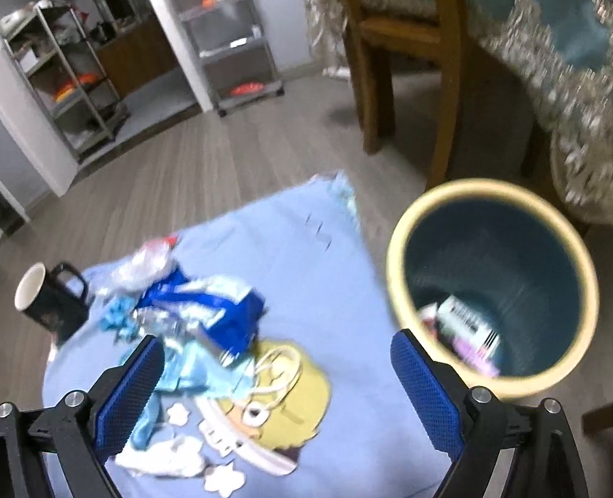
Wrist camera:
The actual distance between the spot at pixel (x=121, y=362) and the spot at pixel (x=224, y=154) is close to 90.0 cm.
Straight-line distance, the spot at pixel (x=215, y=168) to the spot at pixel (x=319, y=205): 72.3 cm.
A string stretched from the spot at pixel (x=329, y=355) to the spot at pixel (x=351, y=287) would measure 7.8 cm.
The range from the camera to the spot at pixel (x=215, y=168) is 98.4 cm.
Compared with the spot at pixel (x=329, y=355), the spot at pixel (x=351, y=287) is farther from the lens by 4.2 cm.
